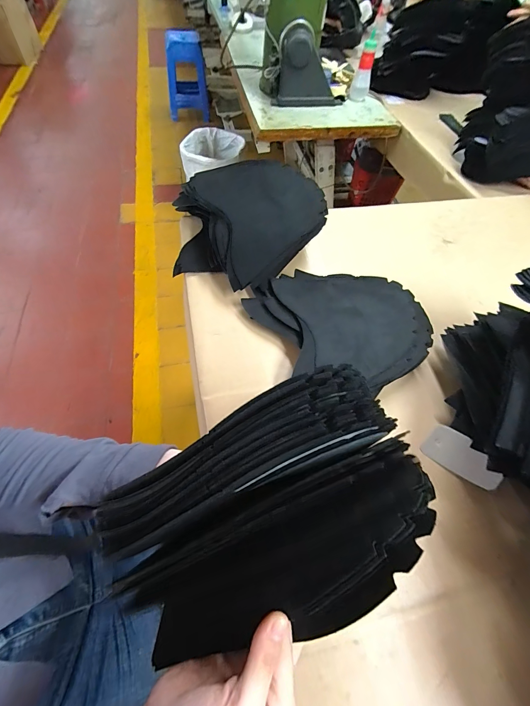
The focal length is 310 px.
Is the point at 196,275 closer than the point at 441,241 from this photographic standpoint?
Yes

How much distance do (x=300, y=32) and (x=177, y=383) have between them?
4.350ft

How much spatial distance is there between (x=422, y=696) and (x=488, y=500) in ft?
0.760

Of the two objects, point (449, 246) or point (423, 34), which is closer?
point (449, 246)

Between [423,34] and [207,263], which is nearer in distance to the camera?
[207,263]

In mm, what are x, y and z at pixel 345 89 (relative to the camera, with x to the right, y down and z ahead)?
(309, -1030, 1146)

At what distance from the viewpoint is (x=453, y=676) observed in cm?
34.9

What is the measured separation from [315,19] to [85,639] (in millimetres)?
1737

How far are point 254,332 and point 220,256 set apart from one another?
0.545ft

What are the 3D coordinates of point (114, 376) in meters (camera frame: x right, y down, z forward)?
(-0.652, 0.094, 1.307)

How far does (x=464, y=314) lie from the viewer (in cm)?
60.4

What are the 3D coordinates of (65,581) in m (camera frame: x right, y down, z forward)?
(-0.232, 0.263, 0.363)

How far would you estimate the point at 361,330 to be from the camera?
1.716 feet

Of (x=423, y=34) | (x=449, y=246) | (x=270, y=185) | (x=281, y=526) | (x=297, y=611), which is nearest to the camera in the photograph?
(x=297, y=611)

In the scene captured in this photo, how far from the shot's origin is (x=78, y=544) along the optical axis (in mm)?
408

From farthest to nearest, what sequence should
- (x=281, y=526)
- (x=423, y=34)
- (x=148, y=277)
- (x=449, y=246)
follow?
1. (x=148, y=277)
2. (x=423, y=34)
3. (x=449, y=246)
4. (x=281, y=526)

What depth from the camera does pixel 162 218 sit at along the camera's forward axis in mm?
1795

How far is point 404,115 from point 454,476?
53.08 inches

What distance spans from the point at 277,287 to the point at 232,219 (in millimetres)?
156

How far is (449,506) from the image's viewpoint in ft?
1.441

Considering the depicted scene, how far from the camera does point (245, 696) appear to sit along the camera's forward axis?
0.633 ft

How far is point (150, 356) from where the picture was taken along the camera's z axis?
1330 mm

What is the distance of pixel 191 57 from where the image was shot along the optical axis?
6.560 feet
